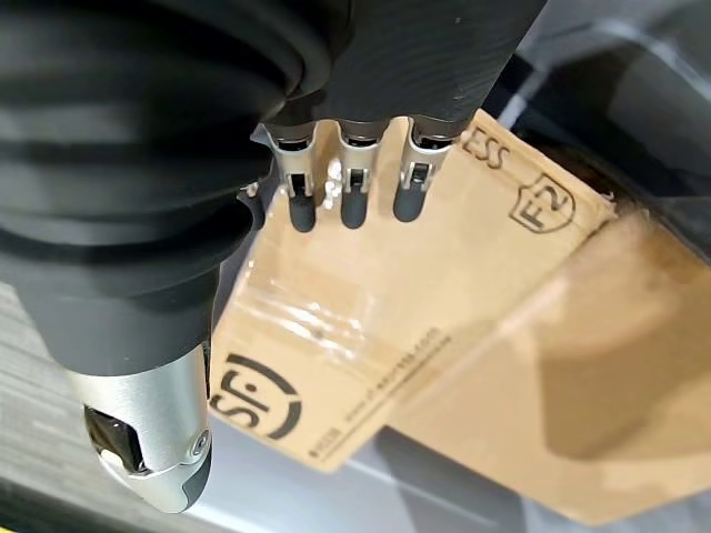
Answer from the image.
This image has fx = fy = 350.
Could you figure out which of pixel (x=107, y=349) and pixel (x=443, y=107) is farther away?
It would be pixel (x=443, y=107).
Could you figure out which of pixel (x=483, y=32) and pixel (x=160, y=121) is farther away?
It would be pixel (x=483, y=32).
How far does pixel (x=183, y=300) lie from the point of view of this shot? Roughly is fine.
Roughly 7 centimetres.
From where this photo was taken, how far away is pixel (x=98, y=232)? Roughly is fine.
5 centimetres, roughly.
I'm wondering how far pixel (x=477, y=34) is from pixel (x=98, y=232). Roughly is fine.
approx 8 centimetres
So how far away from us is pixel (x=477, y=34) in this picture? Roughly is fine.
About 7 centimetres from the camera.
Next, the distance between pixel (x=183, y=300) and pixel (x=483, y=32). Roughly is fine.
Looks like 8 centimetres.
